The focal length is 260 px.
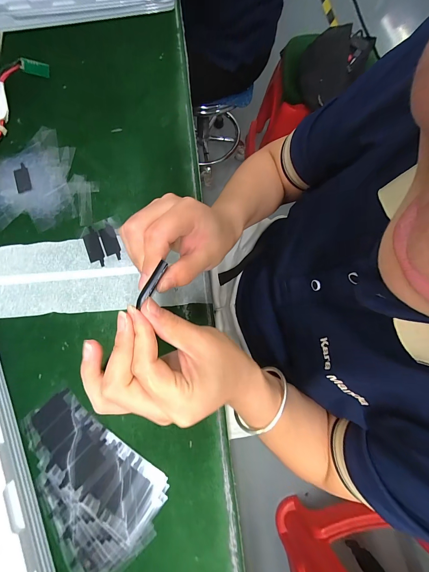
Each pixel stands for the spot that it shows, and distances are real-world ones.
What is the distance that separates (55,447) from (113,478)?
0.065 m

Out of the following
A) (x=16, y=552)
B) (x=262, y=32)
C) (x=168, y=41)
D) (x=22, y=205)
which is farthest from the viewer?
(x=262, y=32)

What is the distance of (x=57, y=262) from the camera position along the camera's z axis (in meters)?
0.294

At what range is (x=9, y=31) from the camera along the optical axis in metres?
0.350

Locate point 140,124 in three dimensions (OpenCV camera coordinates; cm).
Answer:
(-10.5, -22.7, 33.0)

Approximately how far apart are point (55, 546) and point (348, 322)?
1.086ft

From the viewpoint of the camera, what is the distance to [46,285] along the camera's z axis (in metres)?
0.287

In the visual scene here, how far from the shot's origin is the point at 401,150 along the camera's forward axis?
20.8 cm

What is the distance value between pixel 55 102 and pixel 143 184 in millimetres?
204

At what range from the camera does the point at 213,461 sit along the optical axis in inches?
10.58

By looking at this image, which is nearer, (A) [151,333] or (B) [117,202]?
(A) [151,333]

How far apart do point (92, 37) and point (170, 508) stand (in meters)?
0.654

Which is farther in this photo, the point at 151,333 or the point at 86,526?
the point at 86,526

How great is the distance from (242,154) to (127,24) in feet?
2.594

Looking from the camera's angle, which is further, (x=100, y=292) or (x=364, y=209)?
(x=100, y=292)

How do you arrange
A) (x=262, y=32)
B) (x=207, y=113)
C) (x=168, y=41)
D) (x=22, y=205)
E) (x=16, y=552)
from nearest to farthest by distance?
1. (x=16, y=552)
2. (x=22, y=205)
3. (x=168, y=41)
4. (x=262, y=32)
5. (x=207, y=113)

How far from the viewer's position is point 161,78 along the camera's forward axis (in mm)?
343

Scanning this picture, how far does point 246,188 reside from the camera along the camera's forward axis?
1.030 feet

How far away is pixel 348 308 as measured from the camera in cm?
25.1

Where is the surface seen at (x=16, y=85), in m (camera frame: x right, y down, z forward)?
(-0.292, -0.296, 0.321)

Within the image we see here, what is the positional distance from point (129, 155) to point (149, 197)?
0.071m

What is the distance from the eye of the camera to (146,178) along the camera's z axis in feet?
1.053

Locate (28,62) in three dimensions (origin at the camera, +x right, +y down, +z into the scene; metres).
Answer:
(-0.269, -0.324, 0.315)
